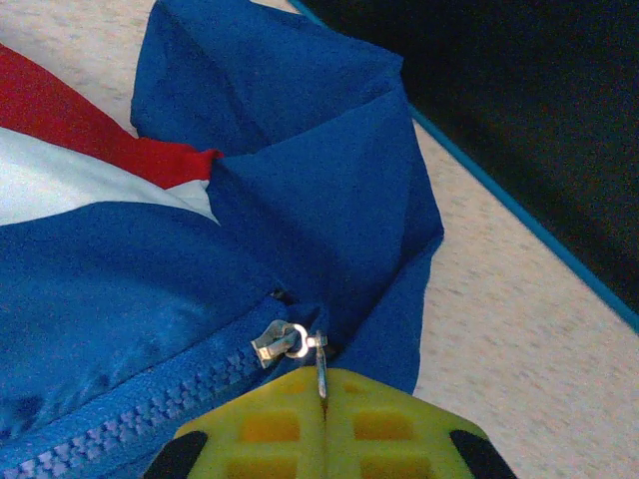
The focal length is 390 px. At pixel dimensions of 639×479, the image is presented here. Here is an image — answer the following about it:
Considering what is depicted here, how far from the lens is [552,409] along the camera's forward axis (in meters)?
0.229

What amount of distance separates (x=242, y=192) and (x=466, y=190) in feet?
0.514

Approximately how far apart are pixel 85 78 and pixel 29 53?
0.105 ft

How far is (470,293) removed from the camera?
24.1cm

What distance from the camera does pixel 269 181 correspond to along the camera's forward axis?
0.189 m

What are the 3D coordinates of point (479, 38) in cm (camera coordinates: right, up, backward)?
(10.3, 13.3, -25.1)

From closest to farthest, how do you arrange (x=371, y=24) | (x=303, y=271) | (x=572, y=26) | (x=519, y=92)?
(x=303, y=271)
(x=572, y=26)
(x=519, y=92)
(x=371, y=24)

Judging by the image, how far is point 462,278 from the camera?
0.243m

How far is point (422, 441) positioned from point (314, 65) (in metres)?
0.205

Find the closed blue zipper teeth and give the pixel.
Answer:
(150,420)

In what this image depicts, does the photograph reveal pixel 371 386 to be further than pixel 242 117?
No

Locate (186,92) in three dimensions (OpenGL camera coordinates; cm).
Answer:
(-7.8, 8.7, -22.5)

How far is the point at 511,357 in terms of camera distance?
23.4 centimetres

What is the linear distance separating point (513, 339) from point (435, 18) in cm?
21.5

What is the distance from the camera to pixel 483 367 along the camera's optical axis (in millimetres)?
227

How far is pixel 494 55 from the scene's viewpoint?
248mm

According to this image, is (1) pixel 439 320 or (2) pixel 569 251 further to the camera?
(2) pixel 569 251

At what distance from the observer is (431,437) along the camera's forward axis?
0.061 meters

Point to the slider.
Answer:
[278, 342]
